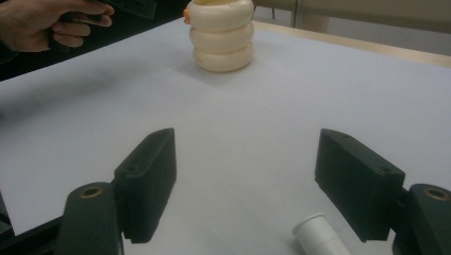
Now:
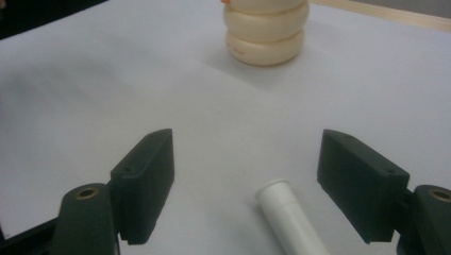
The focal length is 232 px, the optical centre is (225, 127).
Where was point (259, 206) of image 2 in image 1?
[296, 241]
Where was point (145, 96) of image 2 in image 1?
[168, 127]
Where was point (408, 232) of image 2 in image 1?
on the gripper
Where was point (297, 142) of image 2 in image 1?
hidden
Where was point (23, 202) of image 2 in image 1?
hidden
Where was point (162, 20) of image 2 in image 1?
[180, 55]
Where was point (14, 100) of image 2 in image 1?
[39, 129]
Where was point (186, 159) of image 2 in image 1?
[214, 192]
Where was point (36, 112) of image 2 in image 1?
[60, 141]
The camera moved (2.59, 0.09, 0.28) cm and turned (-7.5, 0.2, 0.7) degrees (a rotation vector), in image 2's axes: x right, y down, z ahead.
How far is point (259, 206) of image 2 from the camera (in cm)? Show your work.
Match in image 1: (296, 241)
Lens distortion: small
Without the rotation = (296, 241) rotated by (7.5, -0.2, -0.7) degrees = (293, 204)
Parallax in x = 293 − 259 = 34 px
Pixels from centre = 293 − 225 = 68 px
Depth = (focal length × move right − pixels from centre × move ahead) / parallax = (232 × 2.59 − 68 × 0.28) / 34 = (600.88 − 19.04) / 34 = 581.84 / 34 = 17.1 cm
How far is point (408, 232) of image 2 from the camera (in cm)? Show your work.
Match in image 1: it moves with the camera, so can't triangulate
Depth by eye ≈ 6.0 cm
